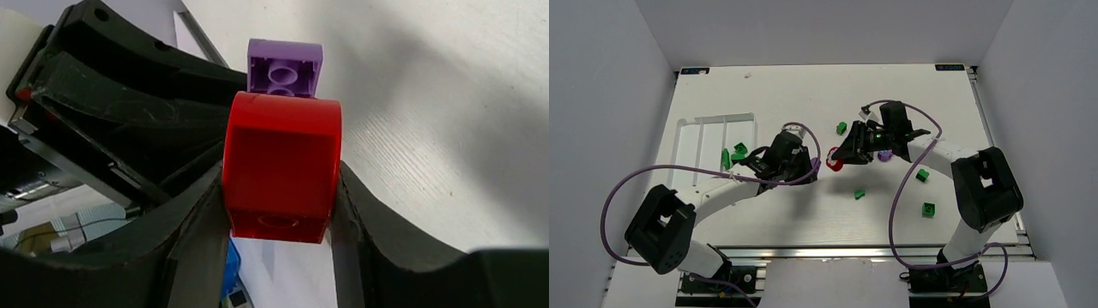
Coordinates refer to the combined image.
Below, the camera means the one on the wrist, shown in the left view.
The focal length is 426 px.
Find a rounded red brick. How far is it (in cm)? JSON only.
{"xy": [281, 163], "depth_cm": 11.8}
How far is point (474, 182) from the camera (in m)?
0.23
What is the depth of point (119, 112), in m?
0.19
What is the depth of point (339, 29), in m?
0.30
